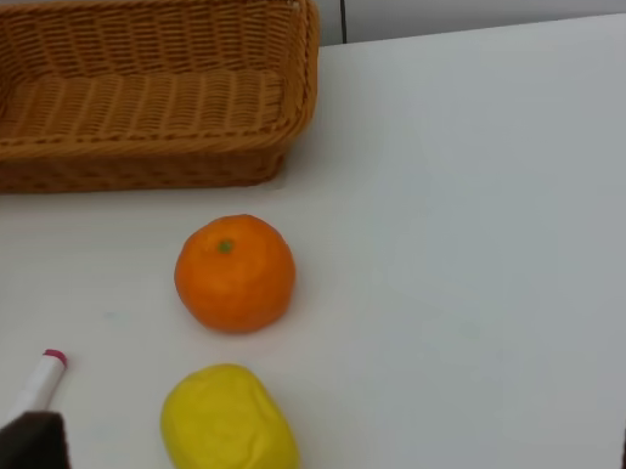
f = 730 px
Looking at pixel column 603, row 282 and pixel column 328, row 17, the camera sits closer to pixel column 603, row 282.
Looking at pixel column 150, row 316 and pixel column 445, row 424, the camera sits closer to pixel column 445, row 424.
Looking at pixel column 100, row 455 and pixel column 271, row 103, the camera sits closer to pixel column 100, row 455.
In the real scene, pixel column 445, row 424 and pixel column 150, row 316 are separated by 7.8 inches, point to point.
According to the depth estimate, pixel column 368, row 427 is 15.7 inches from the camera.
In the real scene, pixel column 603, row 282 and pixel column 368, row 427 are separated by 7.0 inches, point to point.
